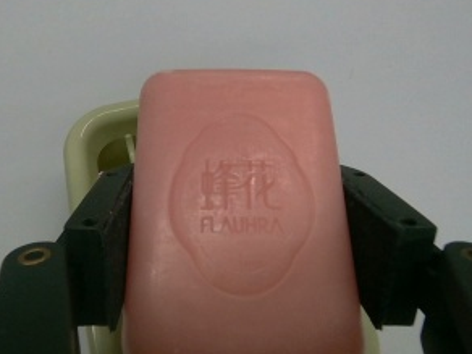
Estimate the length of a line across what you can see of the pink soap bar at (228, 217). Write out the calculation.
Real span: about 4.4 cm
Opposite edges: (133, 217), (345, 217)
Apparent span = 345 - 133 = 212 px
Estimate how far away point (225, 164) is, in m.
0.071
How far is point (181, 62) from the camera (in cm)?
19.4
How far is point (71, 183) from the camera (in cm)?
12.6
